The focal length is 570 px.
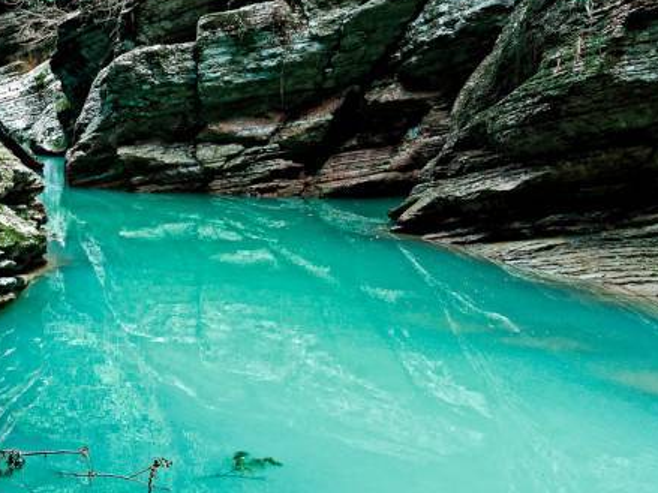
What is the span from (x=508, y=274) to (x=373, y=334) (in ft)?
9.44

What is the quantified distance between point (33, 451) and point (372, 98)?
12.0 m

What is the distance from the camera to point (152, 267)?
7871 millimetres

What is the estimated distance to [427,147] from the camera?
13.5 metres

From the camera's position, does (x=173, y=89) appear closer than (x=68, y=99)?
Yes

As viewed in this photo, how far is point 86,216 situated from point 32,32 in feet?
51.2

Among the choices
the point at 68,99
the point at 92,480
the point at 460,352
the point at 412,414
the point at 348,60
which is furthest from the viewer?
the point at 68,99

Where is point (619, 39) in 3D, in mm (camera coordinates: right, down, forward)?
(3538, -2503, 7781)

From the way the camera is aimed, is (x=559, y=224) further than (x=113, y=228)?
No

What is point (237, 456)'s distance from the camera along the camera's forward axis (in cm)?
319

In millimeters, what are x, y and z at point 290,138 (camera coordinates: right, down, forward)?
(-1013, -2606, 14347)

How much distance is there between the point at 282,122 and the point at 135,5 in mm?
5353

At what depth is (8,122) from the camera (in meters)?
21.2

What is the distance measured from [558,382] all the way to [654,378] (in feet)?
2.38

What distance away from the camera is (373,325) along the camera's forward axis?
560 centimetres

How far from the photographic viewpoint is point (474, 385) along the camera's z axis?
14.2ft

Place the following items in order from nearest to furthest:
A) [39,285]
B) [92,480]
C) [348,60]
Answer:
1. [92,480]
2. [39,285]
3. [348,60]

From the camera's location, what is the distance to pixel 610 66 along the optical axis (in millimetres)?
7768

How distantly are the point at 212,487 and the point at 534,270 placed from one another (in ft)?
19.4

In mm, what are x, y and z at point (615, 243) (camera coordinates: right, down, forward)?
(3565, 4, 7655)

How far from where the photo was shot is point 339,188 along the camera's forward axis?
14126mm

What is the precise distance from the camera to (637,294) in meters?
6.57

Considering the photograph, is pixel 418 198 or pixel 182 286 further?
pixel 418 198
